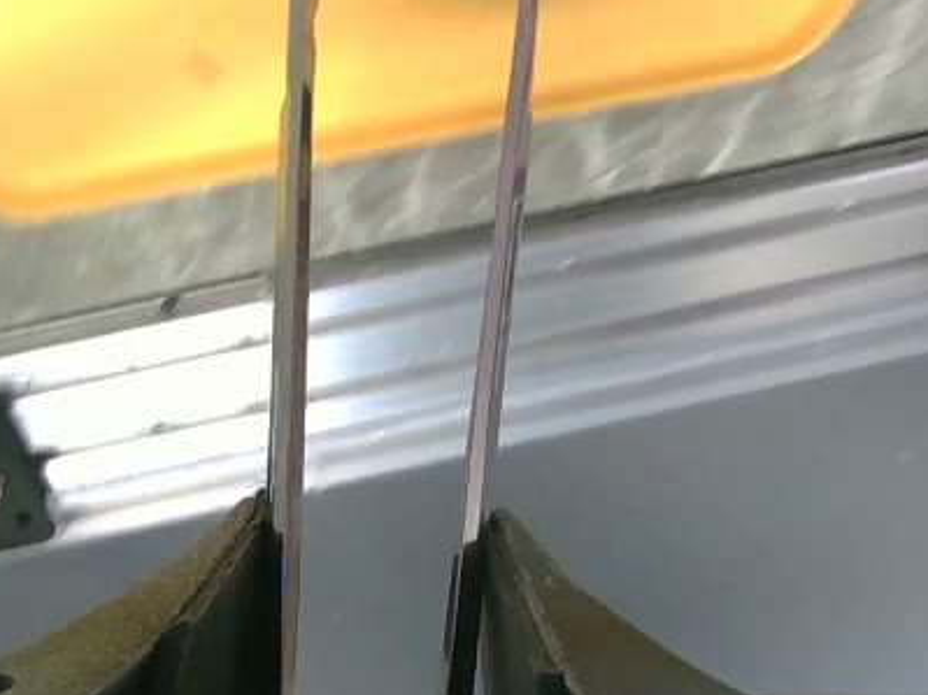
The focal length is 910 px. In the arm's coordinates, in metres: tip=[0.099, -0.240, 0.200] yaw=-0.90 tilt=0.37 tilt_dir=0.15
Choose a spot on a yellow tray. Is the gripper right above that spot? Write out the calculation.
Yellow tray: pixel (140, 15)
Spot straight below the gripper: (302, 177)
Offset right in the image ~ -0.046 m
Offset up in the image ~ 0.050 m
Image right, in the arm's axes = (cos(yaw), sin(yaw)) = (cos(-0.90), sin(-0.90)) = (0.622, -0.783)
Image up, in the arm's axes = (-sin(yaw), cos(yaw)) = (0.783, 0.622)
Move = offset right * image right + offset up * image up = -0.046 * (0.622, -0.783) + 0.050 * (0.783, 0.622) = (0.011, 0.067) m
Goal = tip + move = (0.099, -0.240) + (0.011, 0.067) = (0.110, -0.173) m
Distance to move = sqrt(0.011**2 + 0.067**2) = 0.068 m
Lined up (within 0.02 m)? 0.068 >= 0.02, so no
